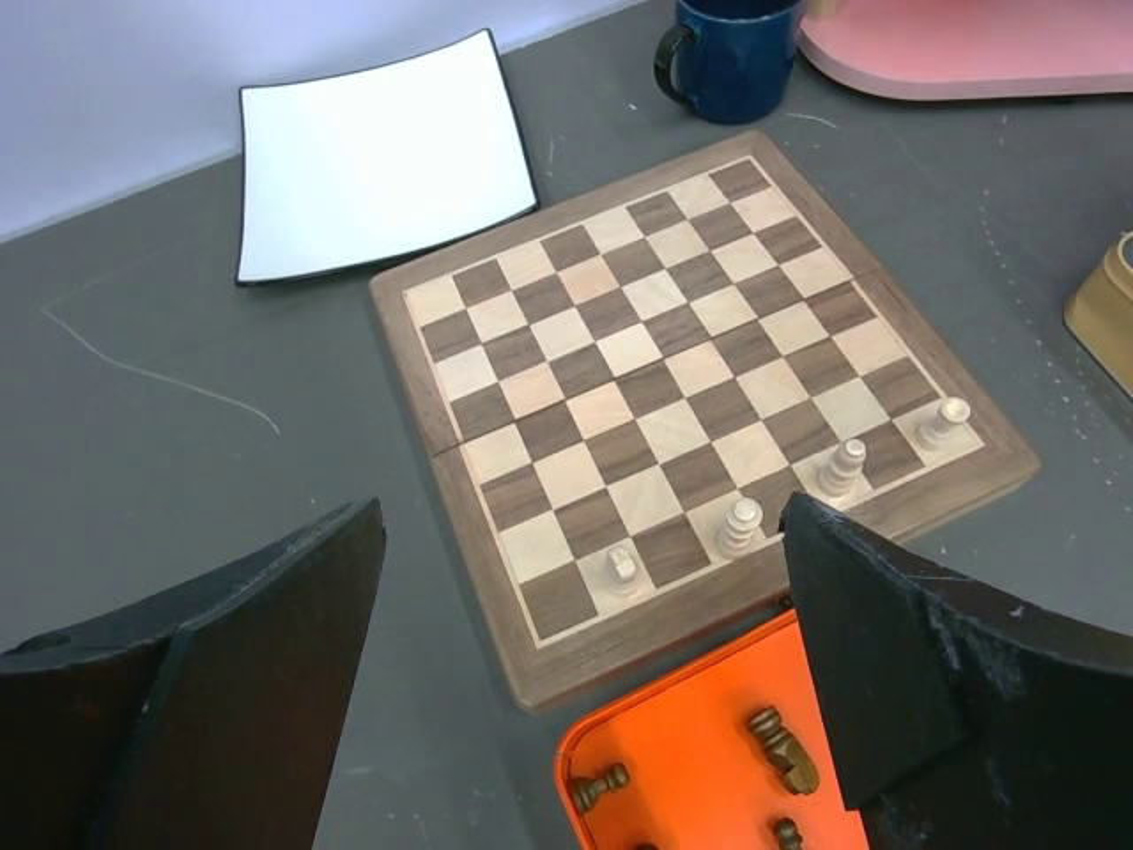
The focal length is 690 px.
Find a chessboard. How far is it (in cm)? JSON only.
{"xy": [655, 353], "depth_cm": 40.1}
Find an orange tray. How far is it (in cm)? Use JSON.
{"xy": [701, 788], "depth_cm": 31.6}
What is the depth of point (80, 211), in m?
0.57
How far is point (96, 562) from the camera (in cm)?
40.6
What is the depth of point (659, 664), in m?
0.34
